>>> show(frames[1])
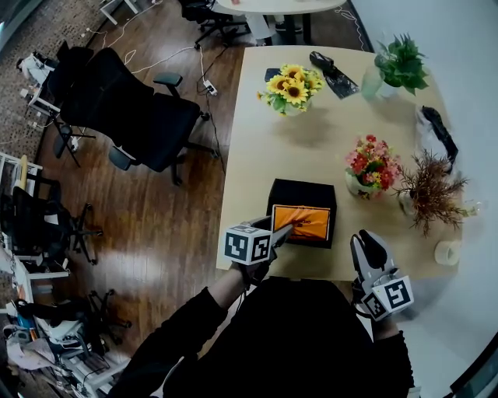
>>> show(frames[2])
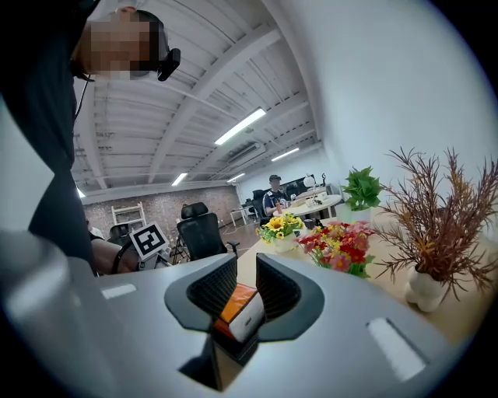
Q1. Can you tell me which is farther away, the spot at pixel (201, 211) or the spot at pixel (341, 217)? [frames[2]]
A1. The spot at pixel (201, 211)

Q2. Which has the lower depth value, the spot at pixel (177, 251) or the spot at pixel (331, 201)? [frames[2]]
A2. The spot at pixel (331, 201)

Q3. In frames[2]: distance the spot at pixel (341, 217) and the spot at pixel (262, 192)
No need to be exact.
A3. Roughly 2.2 m

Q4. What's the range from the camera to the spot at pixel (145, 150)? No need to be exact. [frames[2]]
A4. Roughly 2.4 m

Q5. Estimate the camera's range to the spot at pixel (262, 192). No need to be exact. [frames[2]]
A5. Roughly 2.7 m

